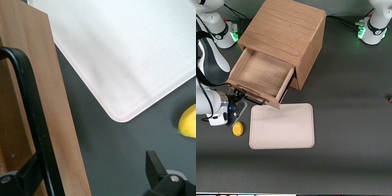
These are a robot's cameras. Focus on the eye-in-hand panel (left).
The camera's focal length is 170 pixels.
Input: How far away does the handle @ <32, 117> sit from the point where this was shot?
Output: 12.1 centimetres.
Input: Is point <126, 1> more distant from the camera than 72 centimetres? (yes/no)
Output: No.
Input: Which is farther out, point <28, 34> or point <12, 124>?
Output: Point <28, 34>.
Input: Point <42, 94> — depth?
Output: 19.0 centimetres.
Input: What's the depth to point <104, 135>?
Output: 41.0 centimetres.
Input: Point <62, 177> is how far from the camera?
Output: 18.7 centimetres.
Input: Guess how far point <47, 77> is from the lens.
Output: 20.6 centimetres.
